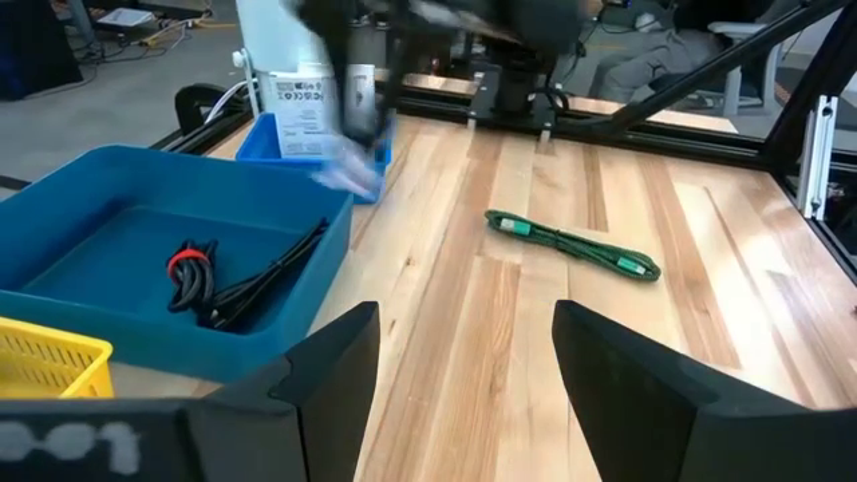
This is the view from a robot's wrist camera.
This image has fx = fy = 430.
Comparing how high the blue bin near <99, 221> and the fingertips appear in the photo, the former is higher.
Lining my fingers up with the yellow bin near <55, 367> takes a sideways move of 24.3 cm left.
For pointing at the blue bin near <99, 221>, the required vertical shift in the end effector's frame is down.
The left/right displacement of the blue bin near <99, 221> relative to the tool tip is 32.6 cm left.
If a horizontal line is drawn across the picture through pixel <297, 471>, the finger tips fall above it.
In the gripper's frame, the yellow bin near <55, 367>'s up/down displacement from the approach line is 10.7 cm down.
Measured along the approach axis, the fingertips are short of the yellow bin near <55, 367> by 12.6 cm.
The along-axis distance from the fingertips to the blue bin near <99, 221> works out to 29.3 cm.
